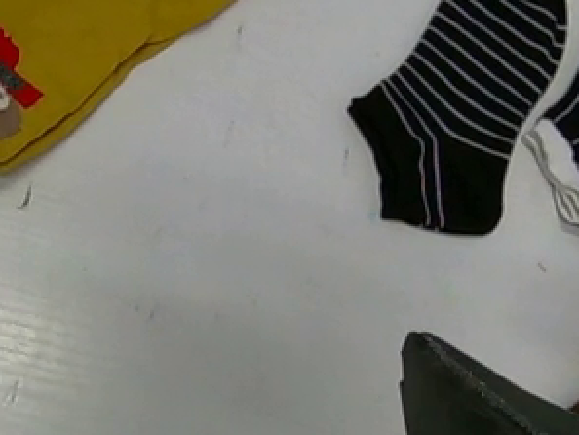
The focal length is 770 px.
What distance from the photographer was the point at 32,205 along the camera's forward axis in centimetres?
34.6

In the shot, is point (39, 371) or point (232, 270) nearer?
point (39, 371)

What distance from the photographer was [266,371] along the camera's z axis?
361 millimetres

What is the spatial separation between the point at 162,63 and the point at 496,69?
0.196 meters

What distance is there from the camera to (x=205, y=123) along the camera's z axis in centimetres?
38.9

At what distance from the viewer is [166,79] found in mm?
389

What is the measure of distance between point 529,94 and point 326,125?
0.131 metres

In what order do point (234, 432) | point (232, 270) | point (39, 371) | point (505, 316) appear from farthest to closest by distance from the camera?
point (505, 316) → point (232, 270) → point (234, 432) → point (39, 371)

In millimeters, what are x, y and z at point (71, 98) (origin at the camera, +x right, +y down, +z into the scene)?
(-103, -56, 355)

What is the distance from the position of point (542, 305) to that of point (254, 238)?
16.6 cm

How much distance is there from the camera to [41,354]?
328 millimetres

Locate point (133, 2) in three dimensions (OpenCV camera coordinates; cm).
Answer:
(-7.9, -10.8, 38.3)

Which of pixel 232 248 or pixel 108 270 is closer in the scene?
pixel 108 270

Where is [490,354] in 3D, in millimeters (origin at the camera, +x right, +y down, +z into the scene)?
(104, 72, 406)

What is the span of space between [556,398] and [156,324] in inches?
8.52

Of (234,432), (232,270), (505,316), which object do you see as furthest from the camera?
(505,316)

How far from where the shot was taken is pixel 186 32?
400 millimetres

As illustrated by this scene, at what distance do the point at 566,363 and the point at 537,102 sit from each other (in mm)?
154

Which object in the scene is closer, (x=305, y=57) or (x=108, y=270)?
(x=108, y=270)

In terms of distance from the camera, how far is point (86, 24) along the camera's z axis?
371 millimetres

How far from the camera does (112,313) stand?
1.129 feet

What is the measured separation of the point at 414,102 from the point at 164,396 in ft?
0.692

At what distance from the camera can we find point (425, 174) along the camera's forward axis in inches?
16.49
